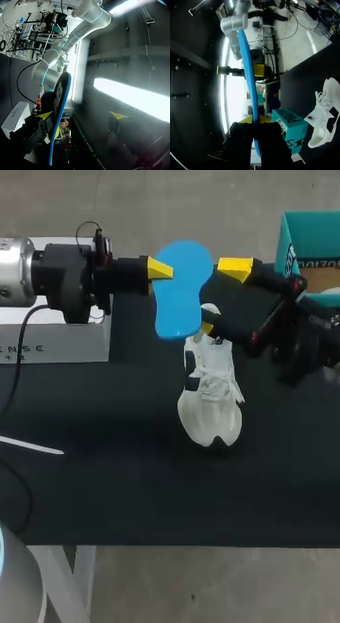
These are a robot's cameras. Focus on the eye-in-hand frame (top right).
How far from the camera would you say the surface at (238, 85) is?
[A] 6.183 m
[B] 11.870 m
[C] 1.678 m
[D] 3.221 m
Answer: D
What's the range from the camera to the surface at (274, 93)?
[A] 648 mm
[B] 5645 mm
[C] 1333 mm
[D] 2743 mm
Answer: D
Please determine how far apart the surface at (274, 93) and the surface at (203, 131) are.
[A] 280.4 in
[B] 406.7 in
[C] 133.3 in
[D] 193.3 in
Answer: C
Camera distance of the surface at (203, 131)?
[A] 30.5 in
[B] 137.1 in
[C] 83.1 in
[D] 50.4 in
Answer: C
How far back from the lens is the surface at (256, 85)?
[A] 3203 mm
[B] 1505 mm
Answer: A
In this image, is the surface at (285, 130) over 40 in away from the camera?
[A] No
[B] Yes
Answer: A
